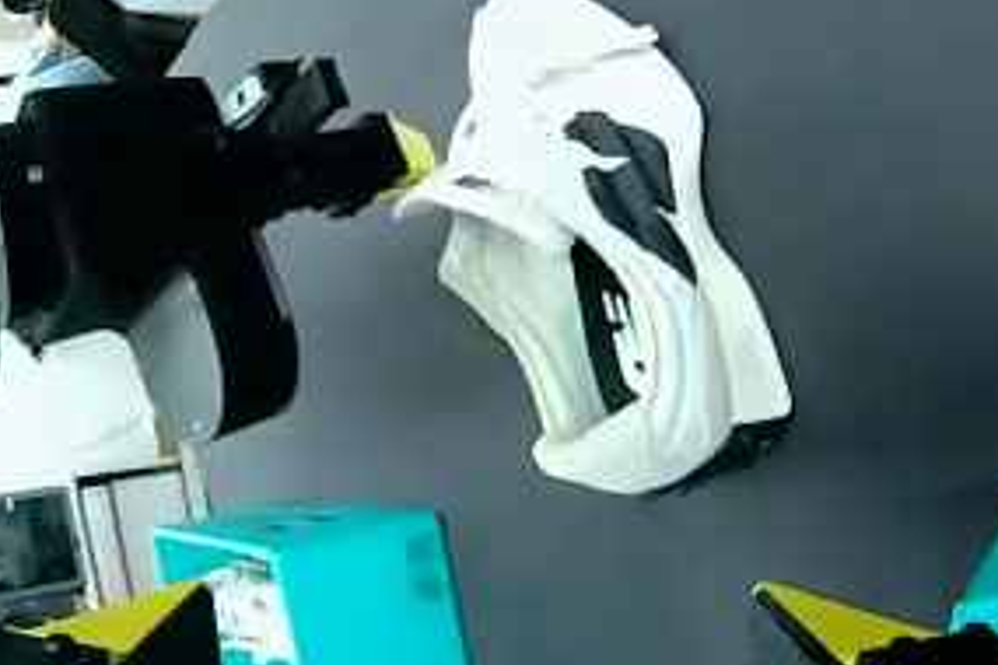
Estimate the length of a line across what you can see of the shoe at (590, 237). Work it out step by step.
Actual size ≈ 13.2 cm
Opposite edges: (468, 304), (701, 177)
Apparent size = √((701 − 468)² + (304 − 177)²) = 265 px
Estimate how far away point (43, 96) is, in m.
0.183
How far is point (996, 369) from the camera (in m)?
0.255
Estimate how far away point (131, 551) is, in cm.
288.2
